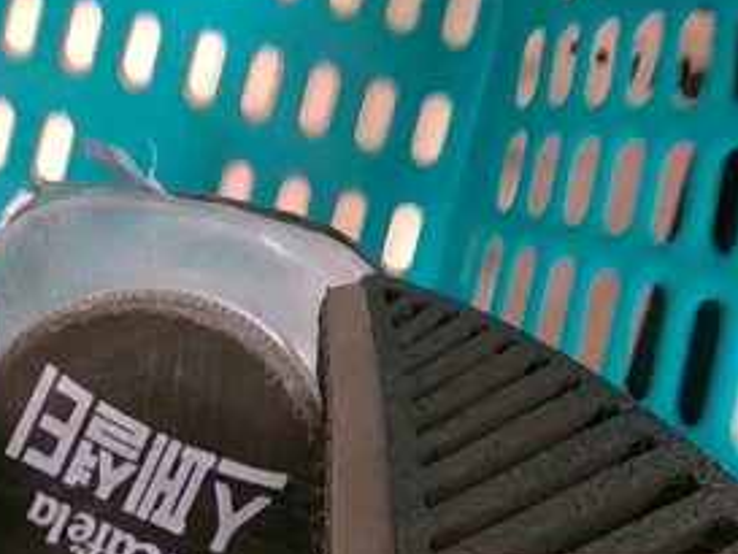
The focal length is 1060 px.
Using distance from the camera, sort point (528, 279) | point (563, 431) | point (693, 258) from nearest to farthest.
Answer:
point (563, 431) < point (693, 258) < point (528, 279)

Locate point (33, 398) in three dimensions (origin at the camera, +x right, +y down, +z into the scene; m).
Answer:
(-0.033, 0.012, 0.102)

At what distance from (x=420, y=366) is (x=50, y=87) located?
0.743 feet

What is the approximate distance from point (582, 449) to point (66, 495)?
49 mm

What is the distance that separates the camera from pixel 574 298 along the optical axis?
261 millimetres

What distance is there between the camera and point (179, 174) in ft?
1.027

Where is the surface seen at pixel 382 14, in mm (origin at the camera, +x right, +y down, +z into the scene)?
(4, -80, 319)

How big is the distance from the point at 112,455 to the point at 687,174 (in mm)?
163

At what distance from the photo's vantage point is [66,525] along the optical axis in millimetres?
103

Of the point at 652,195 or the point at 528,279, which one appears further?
the point at 528,279

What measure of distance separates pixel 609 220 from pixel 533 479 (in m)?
0.172

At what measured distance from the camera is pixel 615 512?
89mm

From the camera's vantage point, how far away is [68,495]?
0.336 ft

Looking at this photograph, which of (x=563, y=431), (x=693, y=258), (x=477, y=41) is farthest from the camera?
(x=477, y=41)

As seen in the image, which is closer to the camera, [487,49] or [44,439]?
[44,439]

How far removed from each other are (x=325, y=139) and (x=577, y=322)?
102 millimetres

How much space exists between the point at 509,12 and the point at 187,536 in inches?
9.77

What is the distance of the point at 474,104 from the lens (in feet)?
1.076

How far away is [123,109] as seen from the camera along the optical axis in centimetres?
30.7

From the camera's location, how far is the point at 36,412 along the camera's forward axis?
10.2 cm

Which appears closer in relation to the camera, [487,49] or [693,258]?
[693,258]

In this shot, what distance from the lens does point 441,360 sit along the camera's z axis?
4.31 inches

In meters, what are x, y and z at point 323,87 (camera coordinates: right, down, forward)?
(-0.014, -0.057, 0.318)
